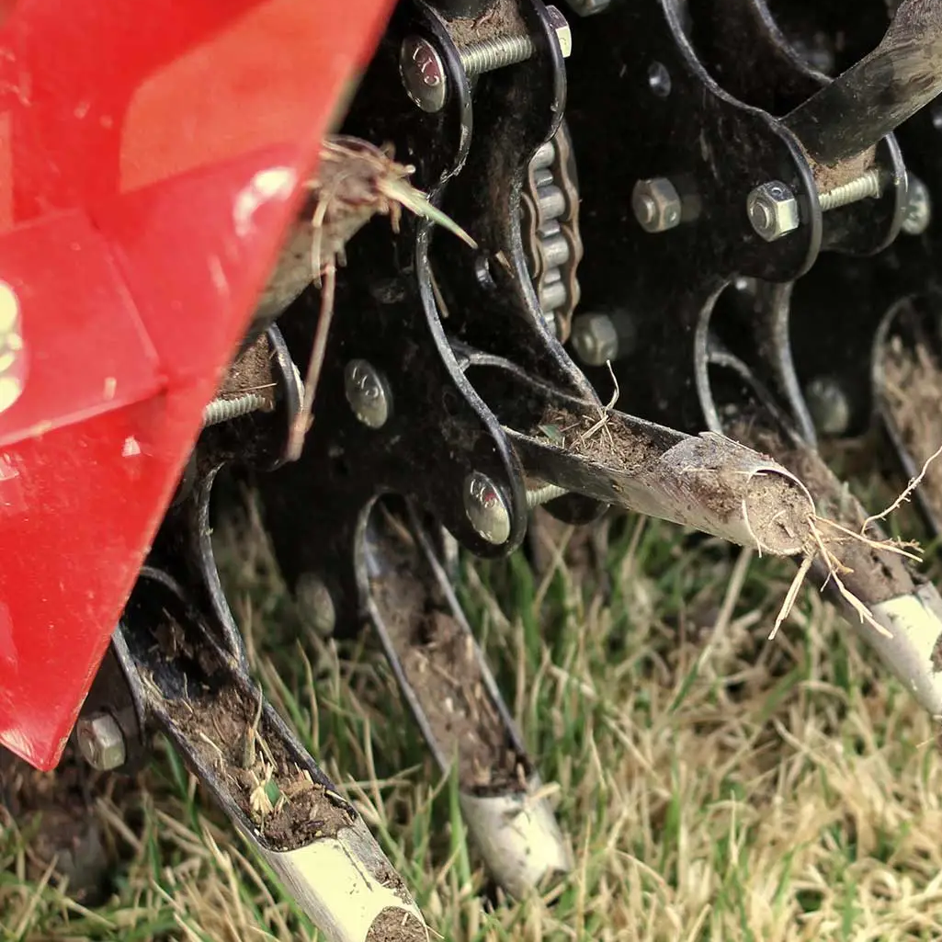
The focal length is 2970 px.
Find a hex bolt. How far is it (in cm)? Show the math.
Position in the image: (470, 60)
Edge pixels: (402, 79), (569, 28)
Apparent span = √((569 - 402)² + (79 - 28)²) = 175 px
Real span ≈ 4.8 cm
Depth = focal length · real span / apparent span = 2970 · 4.8 / 175 = 81.5 cm
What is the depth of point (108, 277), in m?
0.73
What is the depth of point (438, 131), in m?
0.83
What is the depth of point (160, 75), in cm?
72.1
